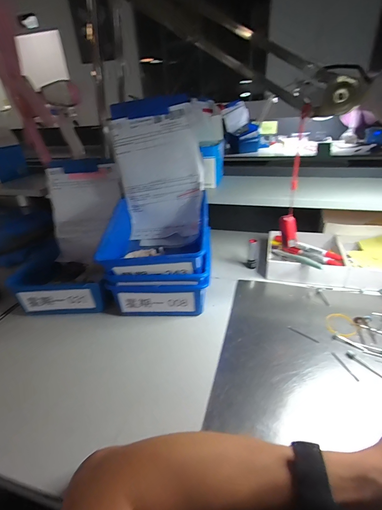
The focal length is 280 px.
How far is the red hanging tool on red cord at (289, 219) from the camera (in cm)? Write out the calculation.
Endpoints: (303, 106), (288, 248)
Real size ≈ 18.9 cm
Apparent size = sqrt((303 - 288)^2 + (248 - 106)^2) = 143 px
Depth = focal length * real size / apparent size = 280 * 18.9 / 143 = 37.0 cm
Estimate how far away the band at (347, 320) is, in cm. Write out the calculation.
Endpoints: (325, 325), (356, 325)
Real size ≈ 4.3 cm
Apparent size = 356 - 325 = 31 px
Depth = focal length * real size / apparent size = 280 * 4.3 / 31 = 38.8 cm
